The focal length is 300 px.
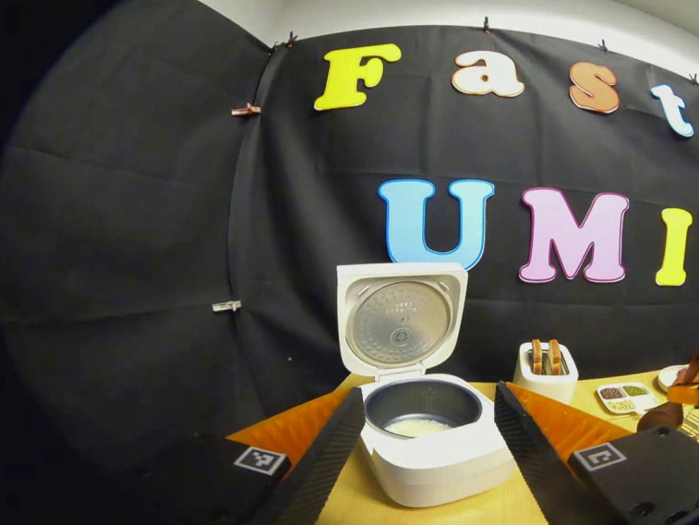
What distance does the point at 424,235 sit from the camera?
79.9 centimetres

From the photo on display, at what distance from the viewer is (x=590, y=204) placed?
0.619 m

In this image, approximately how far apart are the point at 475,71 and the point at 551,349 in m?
0.936

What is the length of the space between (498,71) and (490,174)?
0.422 meters

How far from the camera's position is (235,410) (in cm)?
87.9

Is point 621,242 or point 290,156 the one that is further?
point 290,156

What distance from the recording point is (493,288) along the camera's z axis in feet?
2.445

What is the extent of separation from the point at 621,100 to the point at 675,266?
0.676 meters

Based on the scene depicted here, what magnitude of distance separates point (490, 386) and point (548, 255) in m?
0.459

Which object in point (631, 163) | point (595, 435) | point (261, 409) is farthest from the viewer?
point (261, 409)

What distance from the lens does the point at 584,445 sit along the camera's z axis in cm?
5.8

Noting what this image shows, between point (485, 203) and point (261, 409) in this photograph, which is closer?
point (485, 203)

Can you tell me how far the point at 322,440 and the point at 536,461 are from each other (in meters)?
0.080

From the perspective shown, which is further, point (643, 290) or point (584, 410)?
point (643, 290)

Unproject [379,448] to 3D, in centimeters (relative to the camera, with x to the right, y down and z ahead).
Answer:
(2.0, 26.3, 30.1)

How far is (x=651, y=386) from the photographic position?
1.391 feet

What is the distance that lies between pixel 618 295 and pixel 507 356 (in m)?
0.410

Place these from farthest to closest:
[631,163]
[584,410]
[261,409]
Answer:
[261,409], [631,163], [584,410]

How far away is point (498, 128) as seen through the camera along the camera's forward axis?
69.6 cm

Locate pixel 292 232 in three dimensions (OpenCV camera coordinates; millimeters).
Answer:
(-183, -105, 918)

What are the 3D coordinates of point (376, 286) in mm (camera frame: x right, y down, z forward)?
(44, 46, 487)

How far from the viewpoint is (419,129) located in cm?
77.2

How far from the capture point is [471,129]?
28.47 inches
